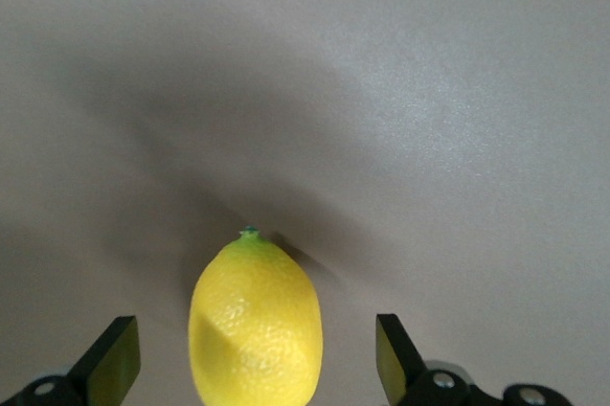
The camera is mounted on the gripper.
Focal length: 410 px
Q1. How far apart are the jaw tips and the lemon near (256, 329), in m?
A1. 0.006 meters.

